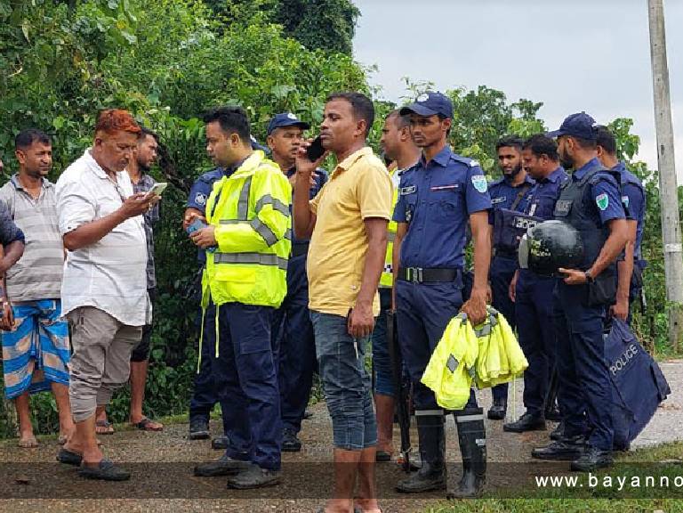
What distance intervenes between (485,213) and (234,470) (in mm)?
2213

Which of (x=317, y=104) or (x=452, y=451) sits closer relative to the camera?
(x=452, y=451)

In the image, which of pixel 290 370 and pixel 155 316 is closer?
pixel 290 370

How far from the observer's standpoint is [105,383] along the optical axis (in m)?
5.78

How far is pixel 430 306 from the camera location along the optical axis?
5.16 m

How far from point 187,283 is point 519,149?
3.18 metres

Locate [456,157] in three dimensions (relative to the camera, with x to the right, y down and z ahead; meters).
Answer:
(0.67, -0.58, 5.34)

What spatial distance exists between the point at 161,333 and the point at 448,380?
4039 millimetres

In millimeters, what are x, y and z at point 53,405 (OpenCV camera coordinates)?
(-2556, 1324, 8023)

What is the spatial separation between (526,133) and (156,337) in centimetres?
767

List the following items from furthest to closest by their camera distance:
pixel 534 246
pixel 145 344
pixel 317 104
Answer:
pixel 317 104
pixel 145 344
pixel 534 246

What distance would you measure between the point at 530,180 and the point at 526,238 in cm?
172

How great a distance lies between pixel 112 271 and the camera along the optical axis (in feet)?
17.8

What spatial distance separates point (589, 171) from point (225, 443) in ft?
10.2

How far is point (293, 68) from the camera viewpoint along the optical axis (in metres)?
10.0

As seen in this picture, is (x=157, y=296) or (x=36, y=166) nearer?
(x=36, y=166)

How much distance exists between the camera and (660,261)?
52.0 ft

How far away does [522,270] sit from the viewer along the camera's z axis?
281 inches

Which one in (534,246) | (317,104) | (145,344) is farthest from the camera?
(317,104)

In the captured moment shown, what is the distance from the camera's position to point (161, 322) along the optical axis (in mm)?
8287

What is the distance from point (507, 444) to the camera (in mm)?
6675

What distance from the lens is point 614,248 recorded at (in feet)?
19.2

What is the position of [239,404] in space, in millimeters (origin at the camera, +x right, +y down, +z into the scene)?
(-644, 936, 5748)
